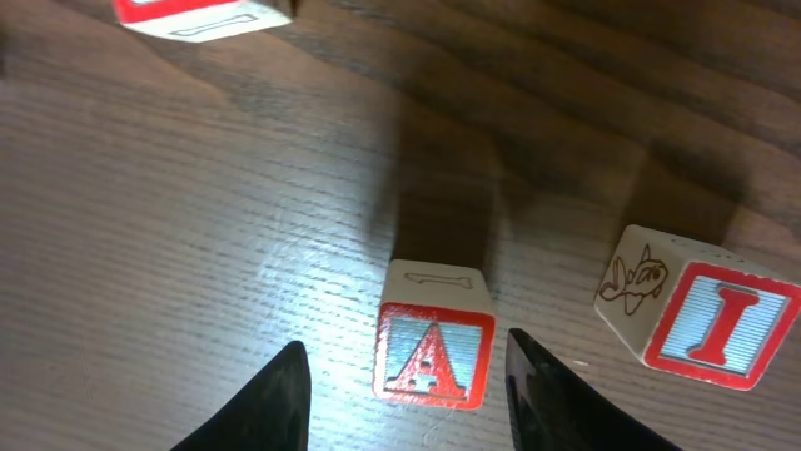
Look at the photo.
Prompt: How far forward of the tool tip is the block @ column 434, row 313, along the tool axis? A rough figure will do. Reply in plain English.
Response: 0.01 metres or so.

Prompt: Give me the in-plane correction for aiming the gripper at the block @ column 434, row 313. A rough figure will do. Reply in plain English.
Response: Go 0.01 metres to the right and 0.01 metres up.

